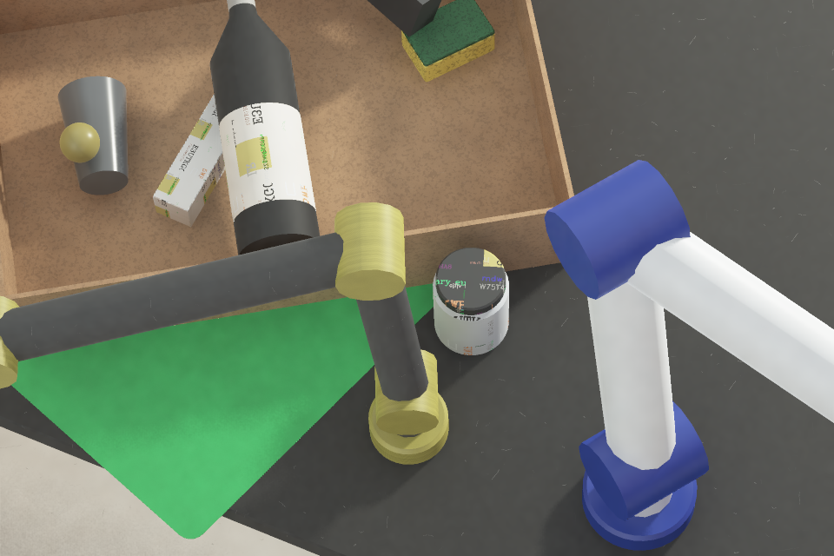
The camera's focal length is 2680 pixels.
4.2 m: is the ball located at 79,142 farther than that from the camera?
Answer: nope
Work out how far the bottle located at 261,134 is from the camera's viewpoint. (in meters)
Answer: 2.81 m
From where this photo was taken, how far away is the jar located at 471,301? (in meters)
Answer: 2.73 m
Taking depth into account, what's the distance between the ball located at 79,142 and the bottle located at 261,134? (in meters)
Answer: 0.20 m
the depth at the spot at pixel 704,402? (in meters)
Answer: 2.80 m
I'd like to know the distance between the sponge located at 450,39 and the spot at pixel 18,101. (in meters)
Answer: 0.49 m
